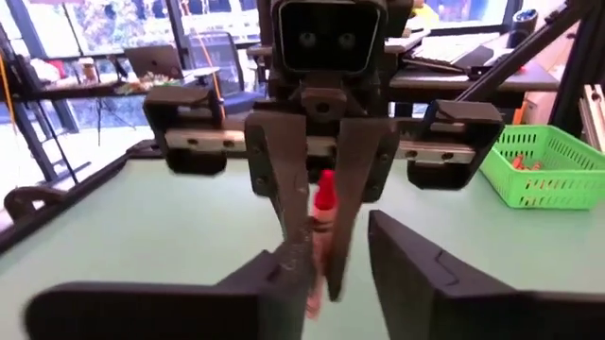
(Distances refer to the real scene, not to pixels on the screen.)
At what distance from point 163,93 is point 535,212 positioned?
0.40 meters

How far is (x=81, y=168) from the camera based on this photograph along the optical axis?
102.31 inches

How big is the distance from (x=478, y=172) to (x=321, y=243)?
0.40 metres

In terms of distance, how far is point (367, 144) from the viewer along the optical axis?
0.14 meters

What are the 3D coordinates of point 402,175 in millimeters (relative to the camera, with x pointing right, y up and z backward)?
(142, -3, -449)

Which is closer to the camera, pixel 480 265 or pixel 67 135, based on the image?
pixel 480 265

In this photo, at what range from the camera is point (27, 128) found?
7.066 feet

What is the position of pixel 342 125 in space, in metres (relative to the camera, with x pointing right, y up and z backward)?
(0.017, 0.022, -0.143)

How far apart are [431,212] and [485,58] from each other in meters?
0.64

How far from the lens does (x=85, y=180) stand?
460mm

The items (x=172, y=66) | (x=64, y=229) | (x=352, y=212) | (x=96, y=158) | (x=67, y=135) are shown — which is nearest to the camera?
(x=352, y=212)

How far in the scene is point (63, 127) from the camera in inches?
123.41

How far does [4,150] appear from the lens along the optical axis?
2803 millimetres

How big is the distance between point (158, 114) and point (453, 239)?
0.983 feet

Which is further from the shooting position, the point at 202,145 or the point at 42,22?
the point at 42,22

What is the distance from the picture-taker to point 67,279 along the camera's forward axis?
0.30 m

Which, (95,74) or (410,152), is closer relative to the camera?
(410,152)

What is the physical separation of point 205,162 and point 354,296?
0.558 feet

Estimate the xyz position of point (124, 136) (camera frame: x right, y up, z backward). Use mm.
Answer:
(-1873, 380, -3146)

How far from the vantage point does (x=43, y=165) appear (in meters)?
2.37

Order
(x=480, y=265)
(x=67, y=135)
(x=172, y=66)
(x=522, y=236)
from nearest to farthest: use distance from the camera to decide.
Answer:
1. (x=480, y=265)
2. (x=522, y=236)
3. (x=172, y=66)
4. (x=67, y=135)

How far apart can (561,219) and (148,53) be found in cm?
214.9

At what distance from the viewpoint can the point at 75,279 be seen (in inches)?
11.90
